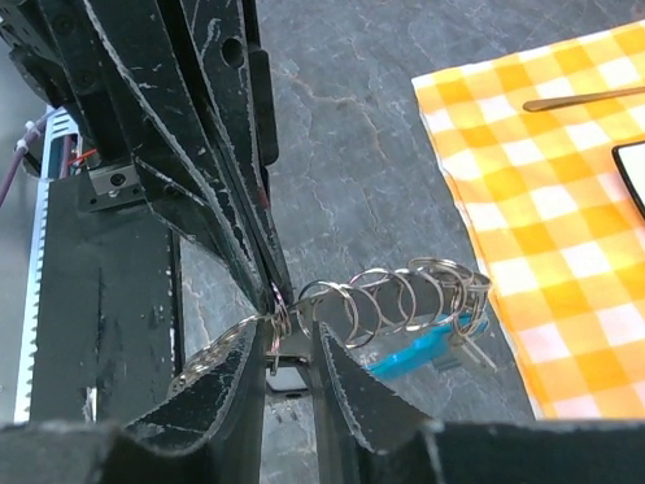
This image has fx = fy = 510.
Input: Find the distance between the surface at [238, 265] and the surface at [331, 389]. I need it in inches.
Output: 2.7 inches
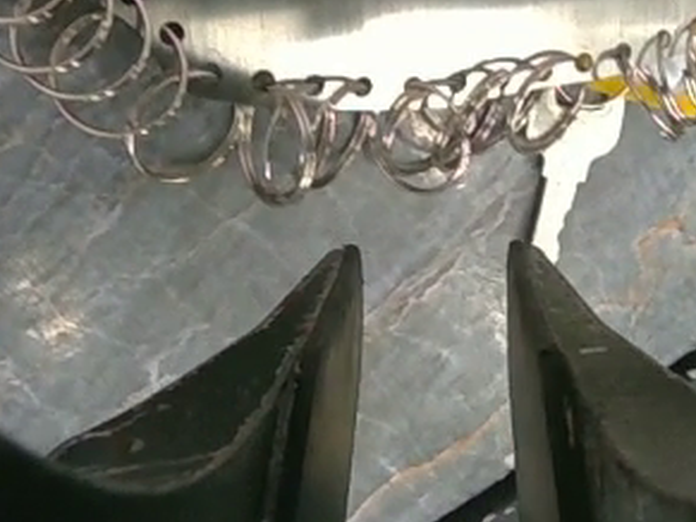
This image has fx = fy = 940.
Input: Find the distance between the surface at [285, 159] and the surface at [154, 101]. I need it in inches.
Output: 1.1 inches
